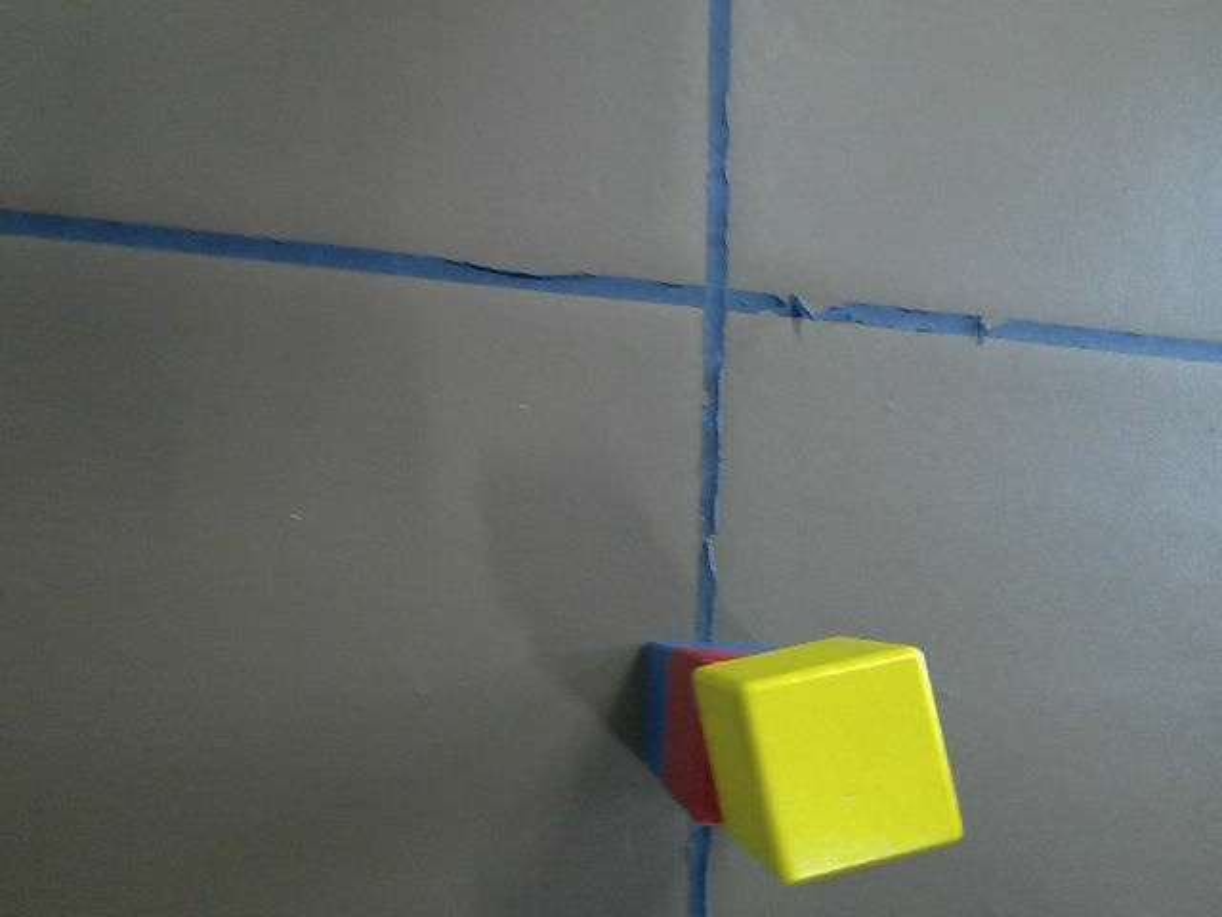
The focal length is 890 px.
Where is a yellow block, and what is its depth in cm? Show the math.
Pixel: (829, 763)
Edges: (715, 782), (940, 730)
Size in pixels = sqrt((940 - 715)^2 + (782 - 730)^2) = 231 px
True size ≈ 6.3 cm
Distance from the camera = focal length * true size / size in pixels = 890 * 6.3 / 231 = 24.3 cm
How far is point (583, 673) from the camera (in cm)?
35.7
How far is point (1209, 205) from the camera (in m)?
0.432
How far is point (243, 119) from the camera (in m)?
0.360
